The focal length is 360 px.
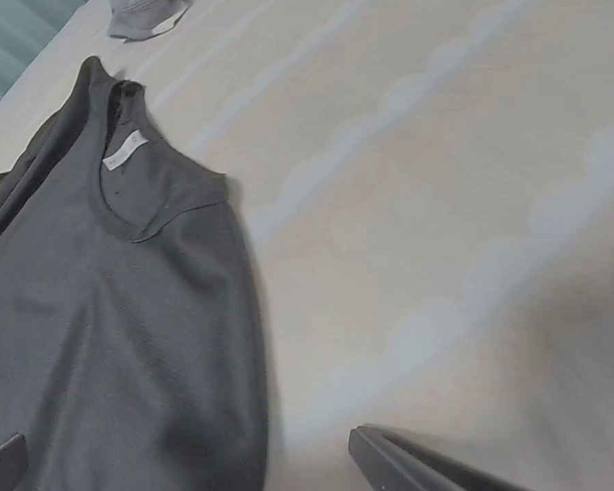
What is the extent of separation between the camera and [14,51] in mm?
1020

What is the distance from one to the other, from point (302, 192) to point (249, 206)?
0.081 feet

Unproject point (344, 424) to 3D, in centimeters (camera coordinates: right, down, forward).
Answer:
(1.3, 5.2, 10.1)

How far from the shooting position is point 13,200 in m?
0.27

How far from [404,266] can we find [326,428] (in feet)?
0.18

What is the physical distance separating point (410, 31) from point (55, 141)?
11.79 inches

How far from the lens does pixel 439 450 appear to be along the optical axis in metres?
0.09

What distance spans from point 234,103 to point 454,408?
0.18 m

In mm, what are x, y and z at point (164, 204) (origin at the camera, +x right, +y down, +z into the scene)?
(-72, -22, 173)

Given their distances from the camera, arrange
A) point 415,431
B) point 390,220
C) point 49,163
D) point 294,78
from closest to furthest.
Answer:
point 415,431 → point 390,220 → point 294,78 → point 49,163

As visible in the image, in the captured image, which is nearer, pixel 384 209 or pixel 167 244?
pixel 384 209

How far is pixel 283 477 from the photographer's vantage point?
0.10 meters

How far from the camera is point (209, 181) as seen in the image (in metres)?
0.17

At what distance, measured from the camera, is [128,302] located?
153 mm

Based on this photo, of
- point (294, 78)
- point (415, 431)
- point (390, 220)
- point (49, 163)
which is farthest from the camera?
point (49, 163)

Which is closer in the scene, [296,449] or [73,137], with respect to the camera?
[296,449]

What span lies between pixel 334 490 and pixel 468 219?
9.0 cm

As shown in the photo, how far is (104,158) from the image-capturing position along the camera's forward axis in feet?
0.74

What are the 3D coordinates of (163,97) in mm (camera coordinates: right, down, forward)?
(-99, -111, 237)

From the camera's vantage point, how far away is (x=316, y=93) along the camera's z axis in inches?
6.73

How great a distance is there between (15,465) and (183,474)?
5.4 centimetres

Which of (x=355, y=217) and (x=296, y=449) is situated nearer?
(x=296, y=449)

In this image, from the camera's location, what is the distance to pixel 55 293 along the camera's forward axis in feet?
0.60
